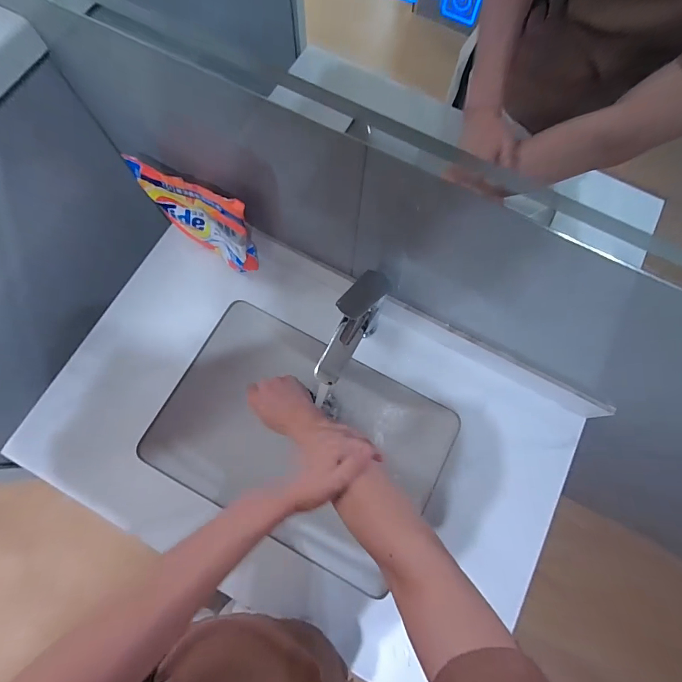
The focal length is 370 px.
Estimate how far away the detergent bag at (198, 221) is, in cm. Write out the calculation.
Edges: (122, 156), (257, 254)
Actual size ≈ 26.6 cm
Size in the image = sqrt((257 - 122)^2 + (254 - 156)^2) = 167 px
Distance = focal length * actual size / size in the image = 370 * 26.6 / 167 = 58.9 cm
